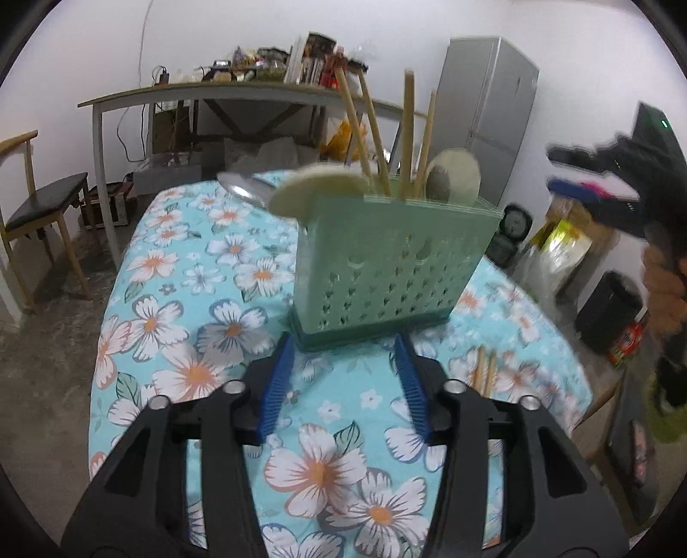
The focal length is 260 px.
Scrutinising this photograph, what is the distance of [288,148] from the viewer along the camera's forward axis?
126.5 cm

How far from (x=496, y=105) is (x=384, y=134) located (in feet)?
3.244

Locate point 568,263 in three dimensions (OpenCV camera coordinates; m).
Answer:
(1.342, -0.055, 1.162)

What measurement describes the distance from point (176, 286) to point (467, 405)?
0.273 metres

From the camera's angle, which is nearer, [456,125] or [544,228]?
[544,228]

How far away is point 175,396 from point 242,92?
0.792 metres

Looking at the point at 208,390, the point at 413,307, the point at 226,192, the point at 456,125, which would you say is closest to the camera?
the point at 208,390

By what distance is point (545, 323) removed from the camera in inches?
12.75

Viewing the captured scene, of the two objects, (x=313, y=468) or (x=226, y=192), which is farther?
(x=226, y=192)

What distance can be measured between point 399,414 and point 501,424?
0.468ft

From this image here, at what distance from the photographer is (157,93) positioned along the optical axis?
497 millimetres

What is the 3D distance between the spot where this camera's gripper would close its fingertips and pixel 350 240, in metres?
0.069

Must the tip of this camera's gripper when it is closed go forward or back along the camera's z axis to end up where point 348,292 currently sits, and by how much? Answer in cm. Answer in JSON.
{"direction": "forward", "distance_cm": 7.6}

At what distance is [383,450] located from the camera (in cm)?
15.9

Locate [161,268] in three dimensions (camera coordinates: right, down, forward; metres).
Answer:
(-0.208, -0.004, 0.247)

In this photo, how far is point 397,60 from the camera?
1.642 meters

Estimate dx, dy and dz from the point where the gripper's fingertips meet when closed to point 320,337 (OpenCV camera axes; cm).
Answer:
(-2.1, 2.1, 9.3)

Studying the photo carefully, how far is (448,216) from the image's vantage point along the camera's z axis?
0.622 feet

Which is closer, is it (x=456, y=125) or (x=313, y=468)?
(x=313, y=468)

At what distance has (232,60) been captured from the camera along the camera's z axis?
111.6 cm

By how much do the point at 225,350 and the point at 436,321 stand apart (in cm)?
22.0

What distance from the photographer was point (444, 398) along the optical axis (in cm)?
7.1

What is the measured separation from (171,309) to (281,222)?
8.59 inches

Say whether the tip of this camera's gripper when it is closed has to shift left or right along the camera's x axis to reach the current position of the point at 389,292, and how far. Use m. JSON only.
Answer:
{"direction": "right", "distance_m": 0.038}

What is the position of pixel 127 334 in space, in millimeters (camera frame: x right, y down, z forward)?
(-195, 55, 172)

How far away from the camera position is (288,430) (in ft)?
0.526

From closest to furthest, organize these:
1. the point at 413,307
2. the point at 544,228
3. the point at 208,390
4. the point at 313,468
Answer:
the point at 313,468 < the point at 208,390 < the point at 413,307 < the point at 544,228
